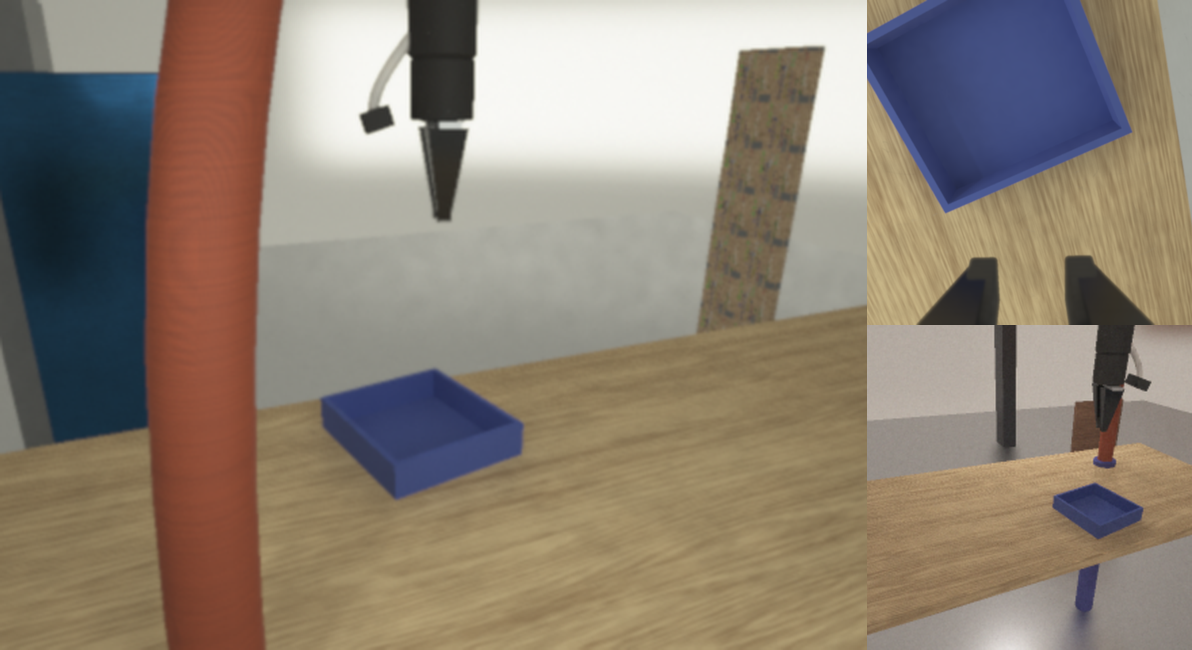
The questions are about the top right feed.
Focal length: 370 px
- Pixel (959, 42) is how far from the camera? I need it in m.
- About 0.337 m.
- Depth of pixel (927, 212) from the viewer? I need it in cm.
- About 39.3 cm.
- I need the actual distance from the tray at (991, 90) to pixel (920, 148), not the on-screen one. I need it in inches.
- About 3.4 in.
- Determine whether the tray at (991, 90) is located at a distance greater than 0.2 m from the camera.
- Yep.
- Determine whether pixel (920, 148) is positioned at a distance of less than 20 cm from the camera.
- Nope.
